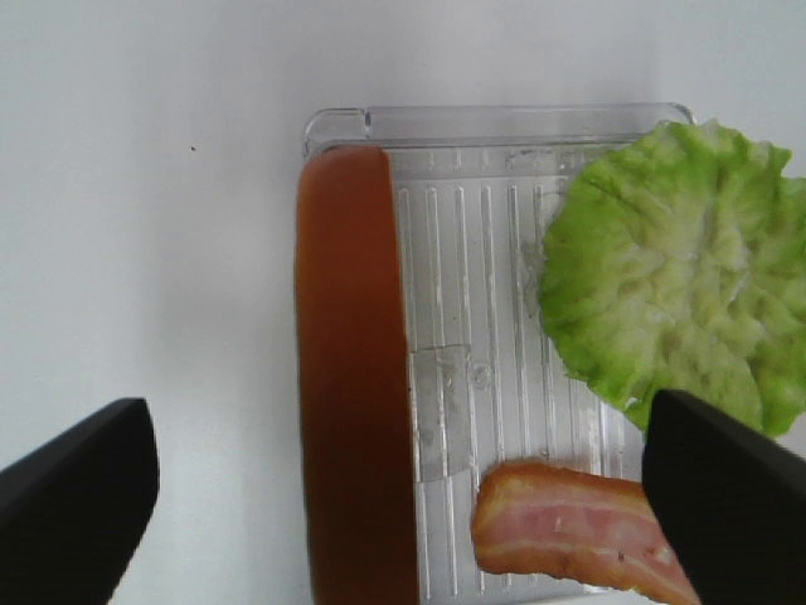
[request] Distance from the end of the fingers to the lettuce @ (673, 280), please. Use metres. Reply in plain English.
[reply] The lettuce @ (673, 280) is located 0.140 m from the end effector's fingertips.
